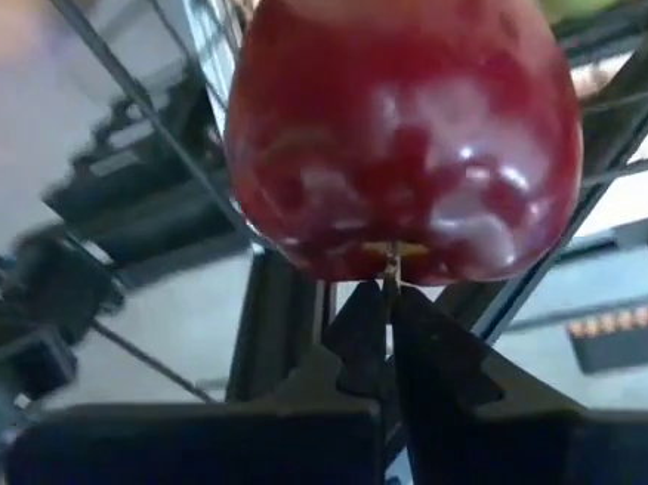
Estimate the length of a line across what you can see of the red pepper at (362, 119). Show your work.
Physical span ≈ 7.2 cm
Edges: (227, 119), (579, 119)
Apparent span = 579 − 227 = 352 px
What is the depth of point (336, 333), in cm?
7.9
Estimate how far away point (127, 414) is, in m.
0.035
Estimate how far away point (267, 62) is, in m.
0.092
